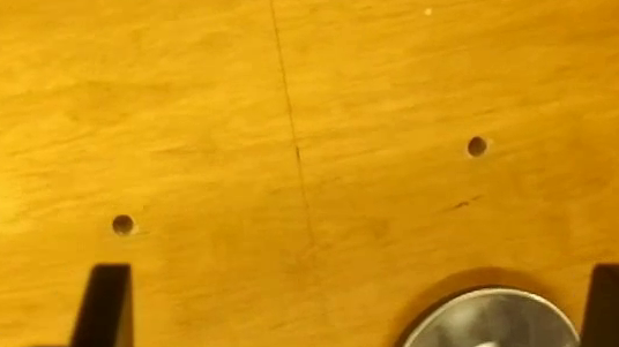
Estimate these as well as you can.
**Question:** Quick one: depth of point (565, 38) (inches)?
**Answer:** 15.2

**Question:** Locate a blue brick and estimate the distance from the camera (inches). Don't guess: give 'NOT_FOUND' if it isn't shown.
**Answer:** NOT_FOUND

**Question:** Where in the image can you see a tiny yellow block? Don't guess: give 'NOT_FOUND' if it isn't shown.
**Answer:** NOT_FOUND

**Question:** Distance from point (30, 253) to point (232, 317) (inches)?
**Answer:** 3.7

